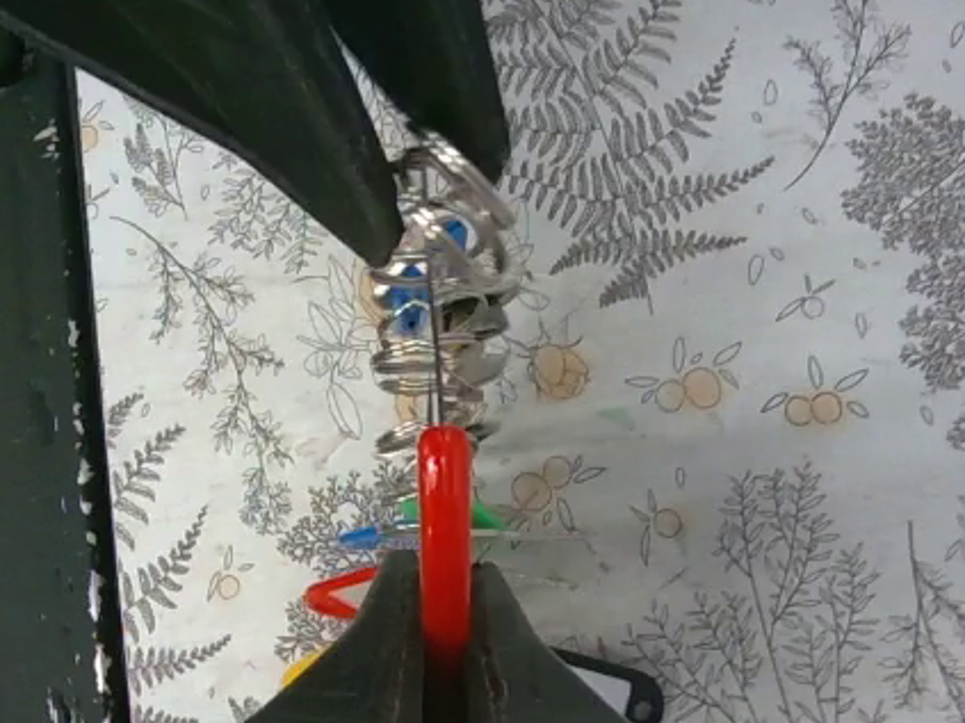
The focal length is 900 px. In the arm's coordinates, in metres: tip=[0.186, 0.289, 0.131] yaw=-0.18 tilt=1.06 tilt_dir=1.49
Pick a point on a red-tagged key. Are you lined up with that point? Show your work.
Red-tagged key: pixel (443, 509)
Spot straight below the gripper: (523, 605)
Offset right in the picture ≈ 0.008 m (measured parallel to the ground, though from here the point appears left of the landing spot)
Offset up in the picture ≈ 0.006 m
Picture right, in the arm's axes = (cos(yaw), sin(yaw)) = (cos(-0.18), sin(-0.18)) = (0.984, -0.179)
Picture up, in the arm's axes = (-sin(yaw), cos(yaw)) = (0.179, 0.984)
Move = offset right × picture right + offset up × picture up = 0.008 × (0.984, -0.179) + 0.006 × (0.179, 0.984) = (0.009, 0.004) m
Target = tip + move = (0.186, 0.289) + (0.009, 0.004) = (0.195, 0.293) m
Distance to move = √(0.009² + 0.004²) = 0.010 m
Lined up (within 0.02 m)? 0.010 < 0.02, so yes
